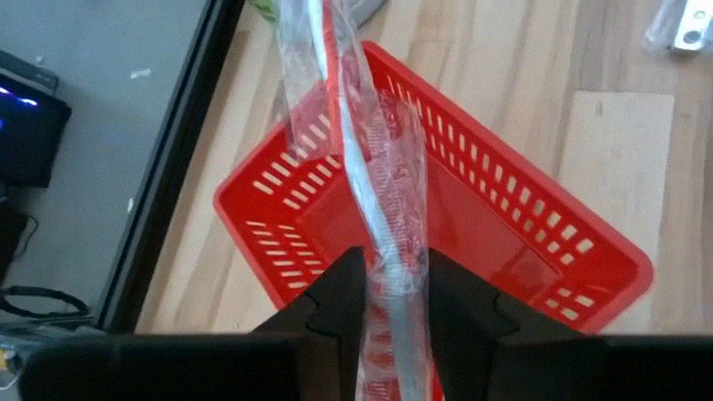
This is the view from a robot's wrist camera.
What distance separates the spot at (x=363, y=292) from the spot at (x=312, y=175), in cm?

11.9cm

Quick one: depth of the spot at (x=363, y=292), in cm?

9.8cm

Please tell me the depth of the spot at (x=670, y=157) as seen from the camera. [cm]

16.3cm

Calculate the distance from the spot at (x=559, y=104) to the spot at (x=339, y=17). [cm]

12.9cm

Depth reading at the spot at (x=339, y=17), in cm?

12.4cm

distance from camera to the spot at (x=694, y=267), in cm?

15.1cm

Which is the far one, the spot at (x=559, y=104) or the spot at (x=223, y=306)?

the spot at (x=223, y=306)

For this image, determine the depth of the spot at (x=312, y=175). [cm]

20.6cm

